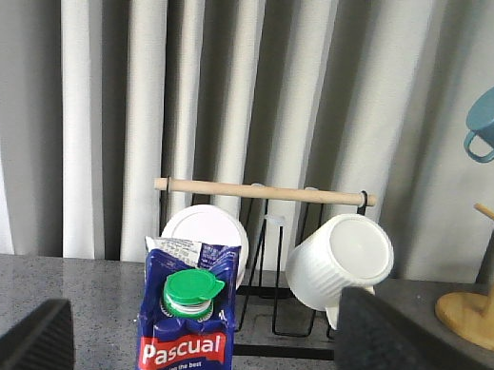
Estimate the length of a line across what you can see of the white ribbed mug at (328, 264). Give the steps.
True span ≈ 11.7 cm
Opposite edges: (289, 286), (386, 233)
Span in the image = √((386 − 289)² + (286 − 233)²) = 111 px
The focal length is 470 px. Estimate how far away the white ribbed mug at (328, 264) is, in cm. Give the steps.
Distance = focal length × true span / span in the image = 470 × 11.7 / 111 = 49.5 cm
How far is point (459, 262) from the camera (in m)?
0.724
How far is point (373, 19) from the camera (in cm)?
60.5
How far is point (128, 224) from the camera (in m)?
0.674
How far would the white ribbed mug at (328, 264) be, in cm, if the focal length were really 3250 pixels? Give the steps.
Distance = focal length × true span / span in the image = 3250 × 11.7 / 111 = 342.6 cm
